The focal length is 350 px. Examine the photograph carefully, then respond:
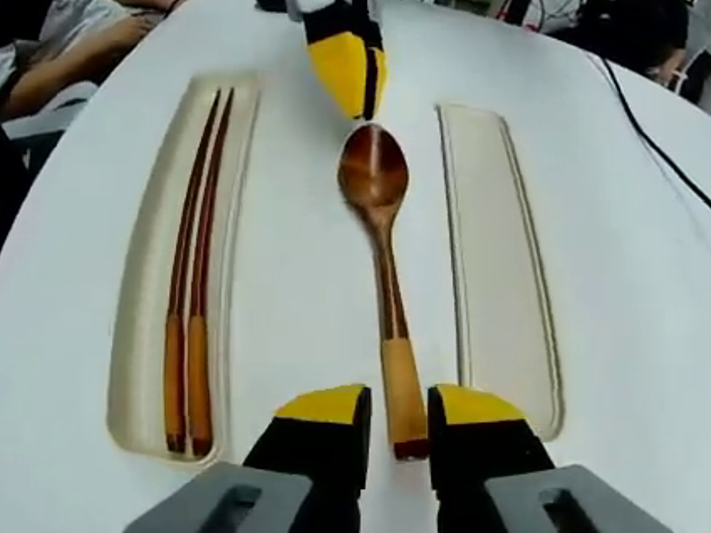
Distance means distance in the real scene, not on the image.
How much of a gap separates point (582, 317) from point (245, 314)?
18.3 cm

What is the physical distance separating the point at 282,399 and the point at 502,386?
102mm

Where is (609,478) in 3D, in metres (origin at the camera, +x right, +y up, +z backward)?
(0.129, -0.121, -0.128)

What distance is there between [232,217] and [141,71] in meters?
0.210

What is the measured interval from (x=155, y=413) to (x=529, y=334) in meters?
0.187

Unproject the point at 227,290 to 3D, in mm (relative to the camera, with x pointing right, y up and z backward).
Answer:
(-62, -13, -164)

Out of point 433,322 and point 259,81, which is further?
point 259,81

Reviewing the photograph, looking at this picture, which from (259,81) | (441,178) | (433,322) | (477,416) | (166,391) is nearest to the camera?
(477,416)

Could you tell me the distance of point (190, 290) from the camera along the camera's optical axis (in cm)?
16.1

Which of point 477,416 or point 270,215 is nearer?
point 477,416

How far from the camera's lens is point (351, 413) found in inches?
3.80

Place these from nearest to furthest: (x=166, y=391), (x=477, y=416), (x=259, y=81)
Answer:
(x=477, y=416), (x=166, y=391), (x=259, y=81)

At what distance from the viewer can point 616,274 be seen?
7.51 inches

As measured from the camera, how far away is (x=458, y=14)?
0.365m

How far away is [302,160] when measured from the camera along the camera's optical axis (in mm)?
209

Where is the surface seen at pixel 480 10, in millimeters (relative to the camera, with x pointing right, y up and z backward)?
(757, 1626, -1715)

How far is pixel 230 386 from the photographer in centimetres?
14.4

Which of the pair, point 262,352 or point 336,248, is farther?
point 336,248

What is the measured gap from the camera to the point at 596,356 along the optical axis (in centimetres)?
16.3

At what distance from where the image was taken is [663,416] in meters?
0.143

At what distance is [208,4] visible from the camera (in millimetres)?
324

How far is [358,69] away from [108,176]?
6.93 inches

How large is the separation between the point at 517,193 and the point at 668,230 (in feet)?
0.540
